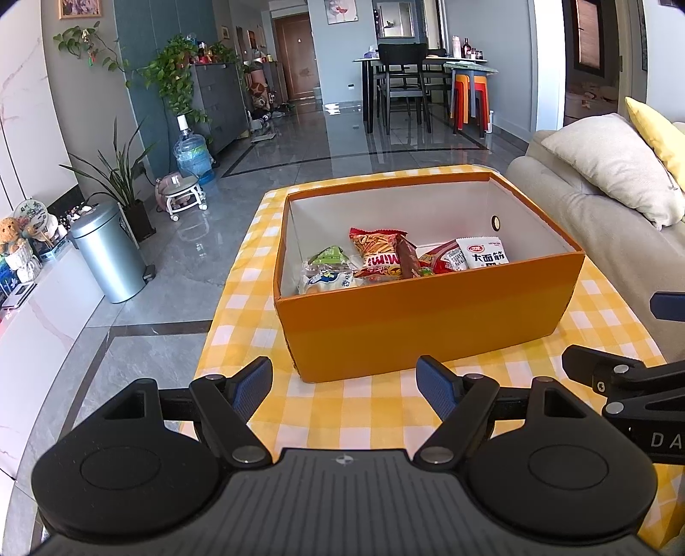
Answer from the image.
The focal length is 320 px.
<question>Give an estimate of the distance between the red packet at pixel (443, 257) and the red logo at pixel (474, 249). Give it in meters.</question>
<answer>~0.041 m.</answer>
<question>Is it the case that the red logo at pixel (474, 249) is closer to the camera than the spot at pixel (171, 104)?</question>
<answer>Yes.</answer>
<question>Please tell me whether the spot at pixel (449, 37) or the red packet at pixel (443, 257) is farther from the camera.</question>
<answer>The spot at pixel (449, 37).</answer>
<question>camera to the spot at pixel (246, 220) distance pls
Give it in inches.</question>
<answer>~62.7 in.</answer>
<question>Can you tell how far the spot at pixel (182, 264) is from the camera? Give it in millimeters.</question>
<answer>~1335 mm.</answer>
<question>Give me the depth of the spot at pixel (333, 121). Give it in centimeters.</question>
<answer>~347.8 cm.</answer>
